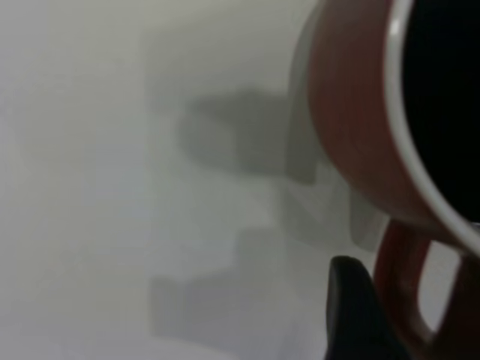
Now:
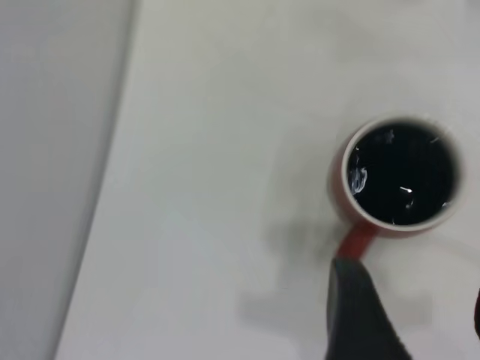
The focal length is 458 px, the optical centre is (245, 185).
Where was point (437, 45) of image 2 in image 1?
out of view
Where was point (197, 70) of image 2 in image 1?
out of view
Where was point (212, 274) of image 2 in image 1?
out of view
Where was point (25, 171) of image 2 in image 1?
out of view
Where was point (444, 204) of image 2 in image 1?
out of view
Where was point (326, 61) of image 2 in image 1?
out of view
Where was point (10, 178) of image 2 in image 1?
out of view
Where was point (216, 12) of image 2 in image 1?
out of view
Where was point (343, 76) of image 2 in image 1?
out of view
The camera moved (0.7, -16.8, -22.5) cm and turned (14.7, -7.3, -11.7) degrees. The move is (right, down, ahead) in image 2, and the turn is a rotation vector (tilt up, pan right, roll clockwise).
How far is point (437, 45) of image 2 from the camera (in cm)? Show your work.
In image 1: out of view, so can't triangulate
Estimated depth: about 39.1 cm
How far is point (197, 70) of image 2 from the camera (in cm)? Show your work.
In image 1: out of view, so can't triangulate
Estimated depth: about 43.2 cm
